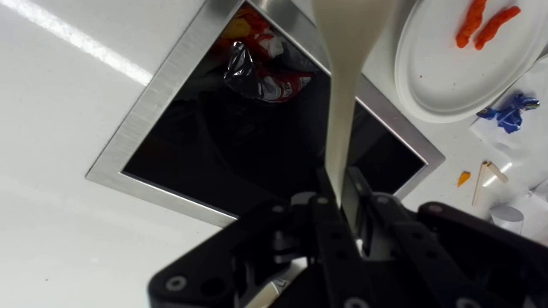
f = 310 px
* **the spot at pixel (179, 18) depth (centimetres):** 18.8
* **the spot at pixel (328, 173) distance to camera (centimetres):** 16.5
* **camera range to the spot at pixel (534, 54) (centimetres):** 27.2
